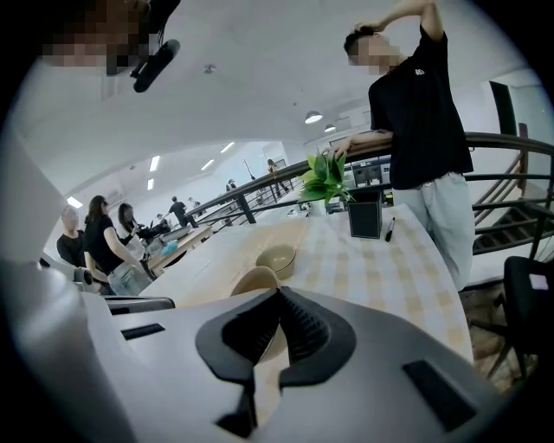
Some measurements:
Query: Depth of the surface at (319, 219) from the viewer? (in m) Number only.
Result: 0.585
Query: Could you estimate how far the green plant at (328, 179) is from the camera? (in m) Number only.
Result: 0.282
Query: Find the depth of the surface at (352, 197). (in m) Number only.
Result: 0.343
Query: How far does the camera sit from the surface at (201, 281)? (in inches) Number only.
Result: 17.9
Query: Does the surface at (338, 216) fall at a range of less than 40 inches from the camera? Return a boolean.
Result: true
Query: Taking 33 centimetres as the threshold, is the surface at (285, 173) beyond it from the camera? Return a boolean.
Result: true
